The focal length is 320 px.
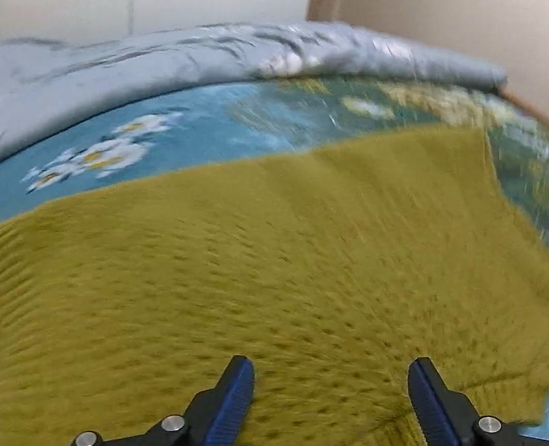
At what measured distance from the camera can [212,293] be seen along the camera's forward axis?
0.152 meters

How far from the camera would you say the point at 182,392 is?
0.114 m

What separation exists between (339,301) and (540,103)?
7.249 feet

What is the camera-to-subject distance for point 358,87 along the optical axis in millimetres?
534

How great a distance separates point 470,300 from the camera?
0.506ft

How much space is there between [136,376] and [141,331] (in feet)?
0.076

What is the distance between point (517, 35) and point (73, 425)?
244.4 centimetres

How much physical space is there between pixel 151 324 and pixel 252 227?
0.081 meters

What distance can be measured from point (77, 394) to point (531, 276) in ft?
0.947

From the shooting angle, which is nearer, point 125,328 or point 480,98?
point 125,328

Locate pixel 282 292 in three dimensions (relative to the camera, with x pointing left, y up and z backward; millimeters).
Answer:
(-4, -34, -153)

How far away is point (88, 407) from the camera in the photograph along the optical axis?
103mm

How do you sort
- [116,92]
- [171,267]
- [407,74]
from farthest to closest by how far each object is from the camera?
[407,74] → [116,92] → [171,267]

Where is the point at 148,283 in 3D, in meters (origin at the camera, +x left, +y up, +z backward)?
(0.067, -0.029, -0.155)

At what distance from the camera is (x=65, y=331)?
0.130 m

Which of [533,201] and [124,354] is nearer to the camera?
[124,354]

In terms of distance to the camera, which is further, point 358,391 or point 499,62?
point 499,62

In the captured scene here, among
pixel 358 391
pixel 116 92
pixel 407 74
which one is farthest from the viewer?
pixel 407 74

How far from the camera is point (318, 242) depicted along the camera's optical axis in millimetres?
179

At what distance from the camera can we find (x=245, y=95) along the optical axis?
459mm

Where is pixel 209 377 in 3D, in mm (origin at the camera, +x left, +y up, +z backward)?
(29, -63, -119)

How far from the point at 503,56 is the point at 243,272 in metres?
2.323

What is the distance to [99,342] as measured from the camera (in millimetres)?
128
